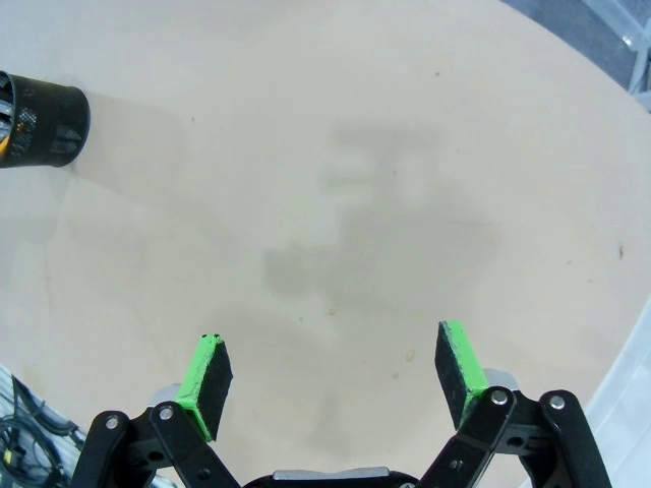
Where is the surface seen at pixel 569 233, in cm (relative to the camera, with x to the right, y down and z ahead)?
(21.0, -1.6, 27.2)

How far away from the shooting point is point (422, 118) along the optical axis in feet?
0.861

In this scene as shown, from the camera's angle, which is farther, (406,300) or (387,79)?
(406,300)

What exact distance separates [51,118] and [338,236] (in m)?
0.258

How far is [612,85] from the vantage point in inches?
9.49

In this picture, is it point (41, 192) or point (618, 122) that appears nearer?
point (618, 122)

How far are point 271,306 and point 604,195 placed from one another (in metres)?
0.312

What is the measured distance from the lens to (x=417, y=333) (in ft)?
0.970

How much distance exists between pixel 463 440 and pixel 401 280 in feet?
0.703

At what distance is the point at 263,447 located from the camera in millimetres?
329

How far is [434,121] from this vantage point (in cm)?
26.2

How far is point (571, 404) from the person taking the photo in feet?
0.267

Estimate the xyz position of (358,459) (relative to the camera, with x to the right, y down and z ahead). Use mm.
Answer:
(32, 205, 325)

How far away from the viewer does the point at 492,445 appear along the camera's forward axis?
0.245 ft

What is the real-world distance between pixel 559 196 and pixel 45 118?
0.428 m

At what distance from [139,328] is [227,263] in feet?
0.377

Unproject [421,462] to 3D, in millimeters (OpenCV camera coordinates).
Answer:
(96, 212, 323)

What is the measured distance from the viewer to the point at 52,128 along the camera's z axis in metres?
0.232

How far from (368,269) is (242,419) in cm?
18.9

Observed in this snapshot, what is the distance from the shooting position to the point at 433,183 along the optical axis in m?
0.272
